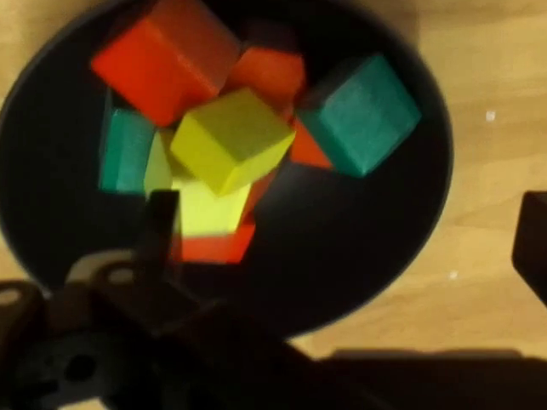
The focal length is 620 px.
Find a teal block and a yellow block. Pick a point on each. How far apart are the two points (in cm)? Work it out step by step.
Teal block: at (364, 116), depth ≈ 23.5 cm
Yellow block: at (233, 139), depth ≈ 22.1 cm
Offset in the image plane ≈ 5.0 cm
Depth offset = 23.5 - 22.1 = 1.4 cm
Straight-line distance = sqrt(offset in the image plane^2 + depth offset^2) = sqrt(5.0^2 + 1.4^2) = 5.2 cm
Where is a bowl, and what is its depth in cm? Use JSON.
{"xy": [351, 240], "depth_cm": 28.1}
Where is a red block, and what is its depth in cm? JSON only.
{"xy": [168, 58], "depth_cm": 21.5}
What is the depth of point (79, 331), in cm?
10.9
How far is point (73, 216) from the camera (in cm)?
25.5
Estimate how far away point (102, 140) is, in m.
0.264
